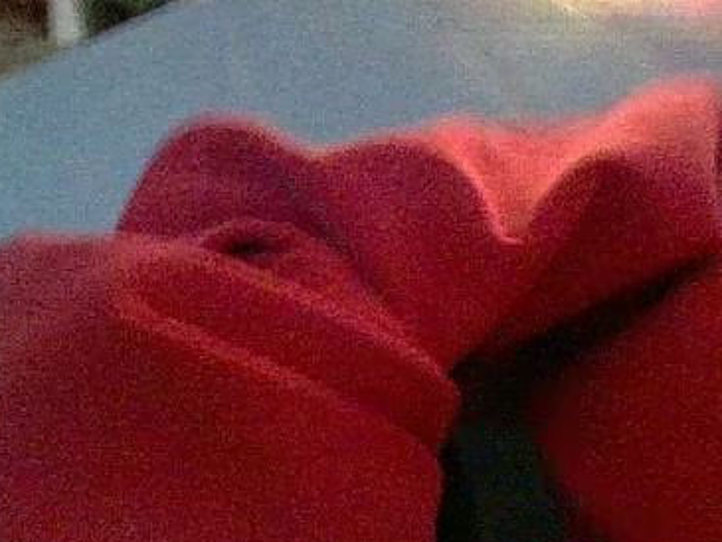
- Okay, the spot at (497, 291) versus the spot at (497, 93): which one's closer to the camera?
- the spot at (497, 291)
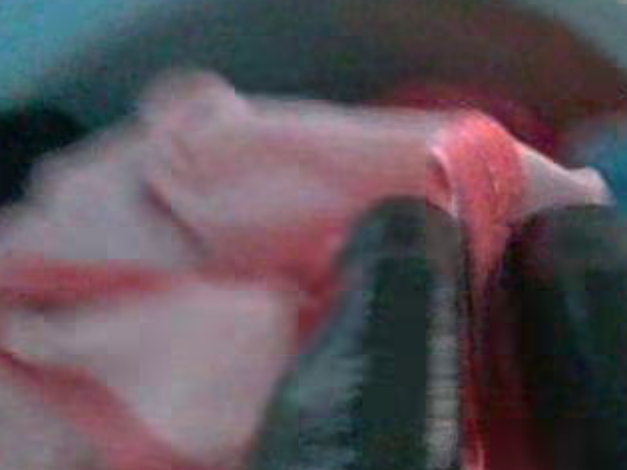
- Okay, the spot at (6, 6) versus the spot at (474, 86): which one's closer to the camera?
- the spot at (474, 86)
